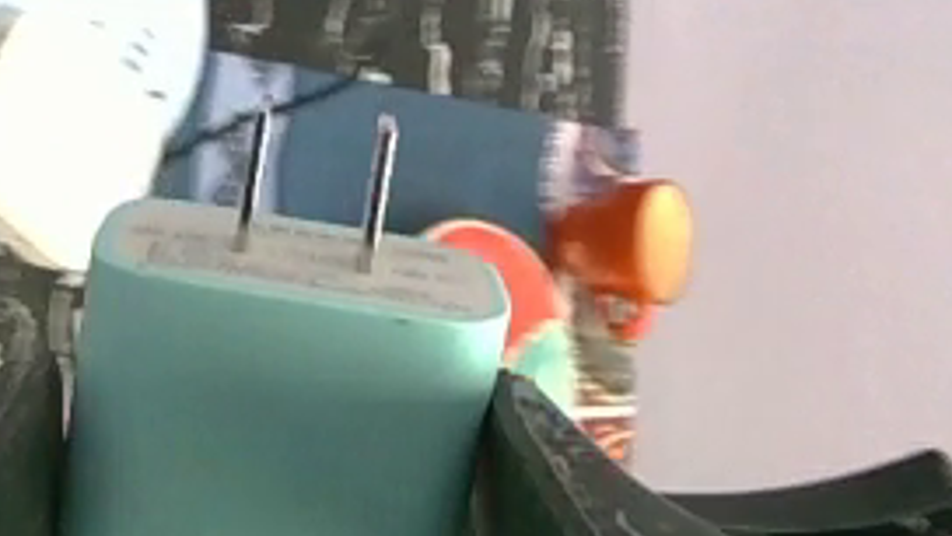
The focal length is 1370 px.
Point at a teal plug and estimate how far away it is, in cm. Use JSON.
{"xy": [281, 373], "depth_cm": 13.1}
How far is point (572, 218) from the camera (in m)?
0.717
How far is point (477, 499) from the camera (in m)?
0.139
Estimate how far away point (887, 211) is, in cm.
75.5
